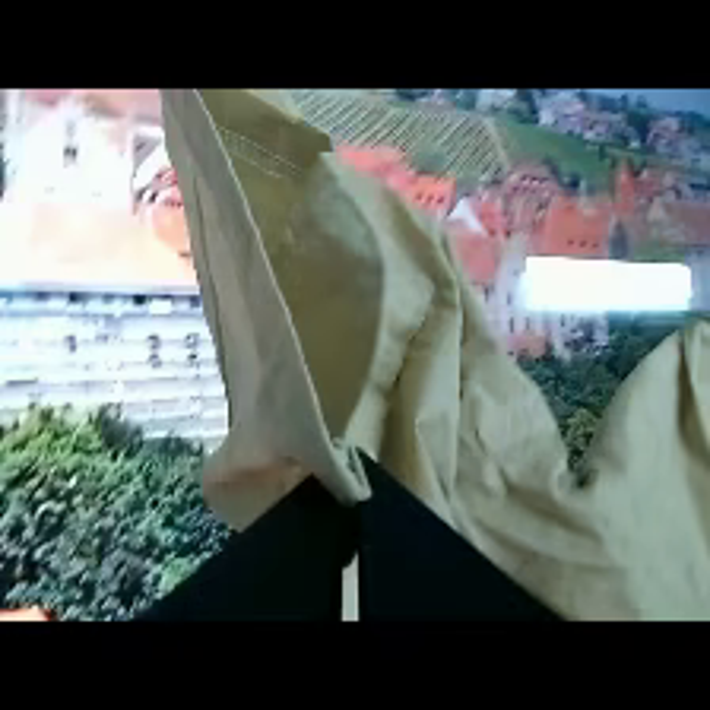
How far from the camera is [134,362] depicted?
350 mm

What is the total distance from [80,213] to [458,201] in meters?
0.21

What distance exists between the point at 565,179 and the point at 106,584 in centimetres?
36.0

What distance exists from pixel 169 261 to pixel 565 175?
268mm

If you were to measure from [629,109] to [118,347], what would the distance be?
0.39 m

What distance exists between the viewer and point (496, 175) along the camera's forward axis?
45.0 cm

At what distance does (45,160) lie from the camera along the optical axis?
33.4cm

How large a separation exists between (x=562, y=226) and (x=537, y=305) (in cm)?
6.3

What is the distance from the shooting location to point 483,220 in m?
0.44

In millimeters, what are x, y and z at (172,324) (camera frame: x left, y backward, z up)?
(74, -355, 20)

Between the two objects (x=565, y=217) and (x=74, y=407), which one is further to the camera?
(x=565, y=217)

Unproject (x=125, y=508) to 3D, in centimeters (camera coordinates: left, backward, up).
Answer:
(9.0, -33.3, -6.2)

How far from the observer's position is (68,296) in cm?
33.2

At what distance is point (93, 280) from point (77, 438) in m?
0.07

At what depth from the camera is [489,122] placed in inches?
17.71

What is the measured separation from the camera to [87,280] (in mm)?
336

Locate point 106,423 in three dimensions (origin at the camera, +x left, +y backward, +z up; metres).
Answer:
(0.099, -0.334, -0.025)

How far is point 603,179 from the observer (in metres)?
0.50

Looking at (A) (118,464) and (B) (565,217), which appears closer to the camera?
(A) (118,464)

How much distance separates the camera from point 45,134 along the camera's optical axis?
335 millimetres

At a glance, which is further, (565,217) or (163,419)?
(565,217)
